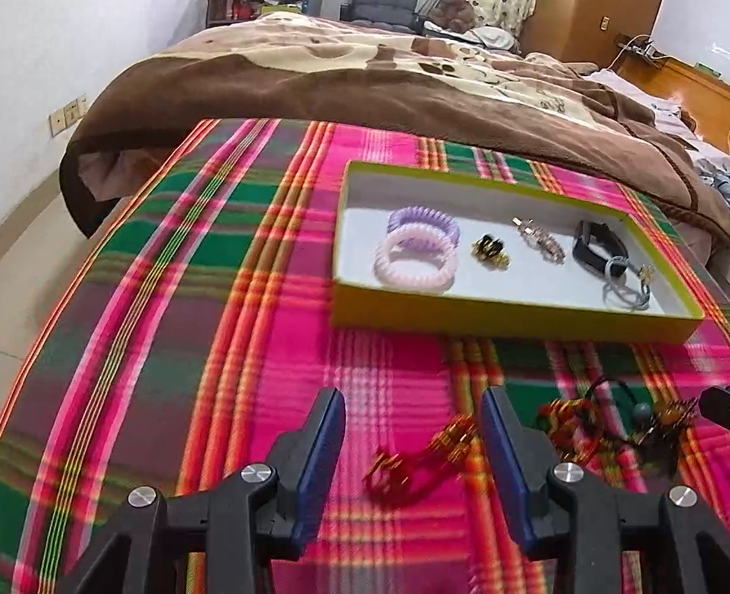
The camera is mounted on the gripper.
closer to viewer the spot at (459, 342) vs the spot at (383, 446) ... spot at (383, 446)
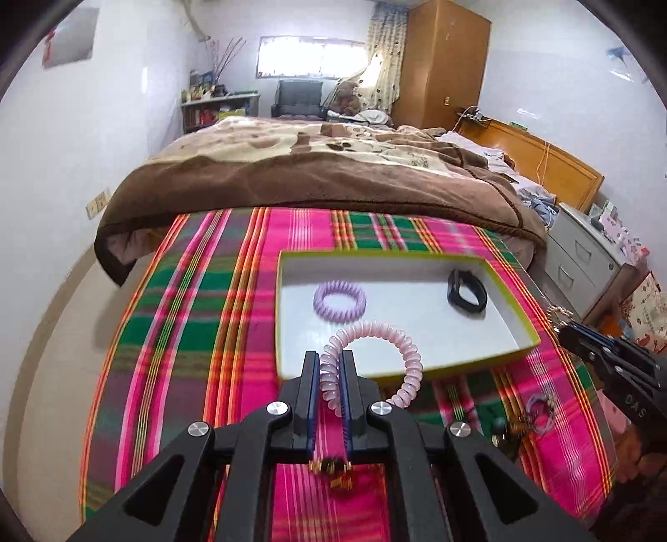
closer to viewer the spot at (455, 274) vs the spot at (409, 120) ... spot at (455, 274)
